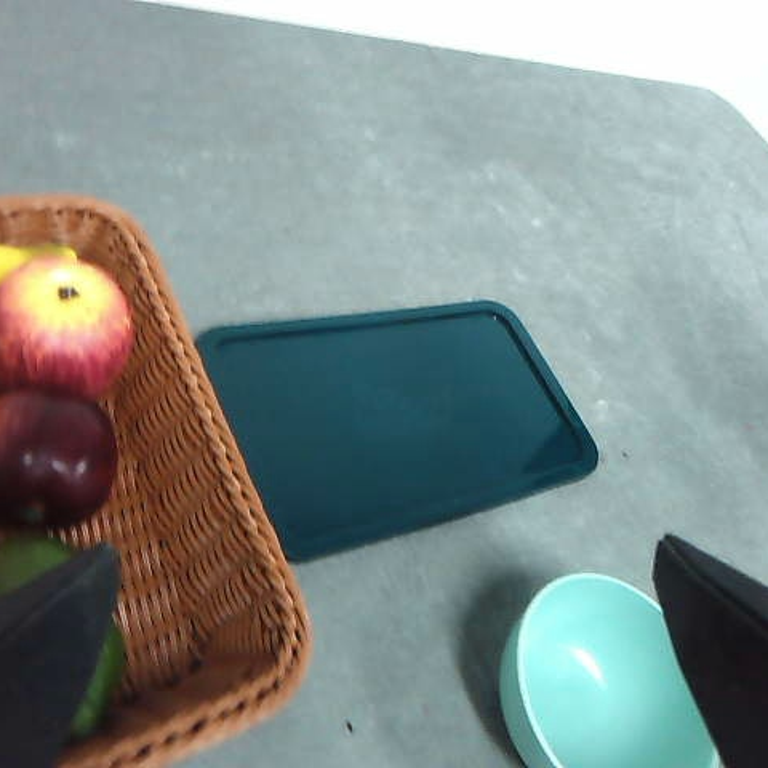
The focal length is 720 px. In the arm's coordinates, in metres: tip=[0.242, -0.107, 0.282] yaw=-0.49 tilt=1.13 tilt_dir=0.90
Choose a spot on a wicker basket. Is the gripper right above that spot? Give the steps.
Wicker basket: pixel (212, 615)
Spot straight below the gripper: below the image
Gap right in the image ~ -0.006 m
Gap up in the image ~ 0.090 m
Image right, in the arm's axes = (cos(yaw), sin(yaw)) = (cos(-0.49), sin(-0.49)) = (0.882, -0.471)
Image up, in the arm's axes = (-sin(yaw), cos(yaw)) = (0.471, 0.882)
Move = gap right * image right + gap up * image up = -0.006 * (0.882, -0.471) + 0.090 * (0.471, 0.882) = (0.037, 0.082) m
New position = tip + move = (0.242, -0.107) + (0.037, 0.082) = (0.279, -0.025) m
Distance to move = sqrt(0.037**2 + 0.082**2) = 0.090 m
Lined up (within 0.02 m)? 0.090 >= 0.02, so no
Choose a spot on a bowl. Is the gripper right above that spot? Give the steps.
Bowl: pixel (592, 687)
Spot straight below the gripper: below the image
Gap right in the image ~ 0.219 m
Gap up in the image ~ 0.093 m
Image right, in the arm's axes = (cos(yaw), sin(yaw)) = (cos(-0.49), sin(-0.49)) = (0.882, -0.471)
Image up, in the arm's axes = (-sin(yaw), cos(yaw)) = (0.471, 0.882)
Move = gap right * image right + gap up * image up = 0.219 * (0.882, -0.471) + 0.093 * (0.471, 0.882) = (0.237, -0.021) m
New position = tip + move = (0.242, -0.107) + (0.237, -0.021) = (0.479, -0.128) m
Distance to move = sqrt(0.237**2 + (-0.021)**2) = 0.238 m
Lined up (within 0.02 m)? 0.238 >= 0.02, so no
